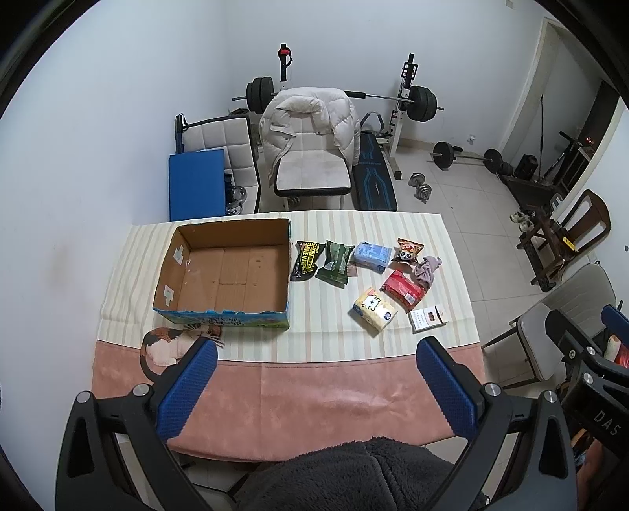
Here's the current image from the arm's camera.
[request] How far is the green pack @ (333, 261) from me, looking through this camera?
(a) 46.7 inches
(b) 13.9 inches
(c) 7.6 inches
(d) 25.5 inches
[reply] d
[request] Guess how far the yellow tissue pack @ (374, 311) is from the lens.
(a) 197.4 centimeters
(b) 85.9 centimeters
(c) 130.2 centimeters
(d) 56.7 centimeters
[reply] d
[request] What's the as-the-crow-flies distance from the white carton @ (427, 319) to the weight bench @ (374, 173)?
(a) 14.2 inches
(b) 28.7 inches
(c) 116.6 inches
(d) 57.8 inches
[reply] d
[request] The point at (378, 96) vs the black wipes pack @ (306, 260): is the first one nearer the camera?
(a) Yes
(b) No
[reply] b
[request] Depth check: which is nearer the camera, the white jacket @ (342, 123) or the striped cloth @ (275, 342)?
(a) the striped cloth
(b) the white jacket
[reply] a
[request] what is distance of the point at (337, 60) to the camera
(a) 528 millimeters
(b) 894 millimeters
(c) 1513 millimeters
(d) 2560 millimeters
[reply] c
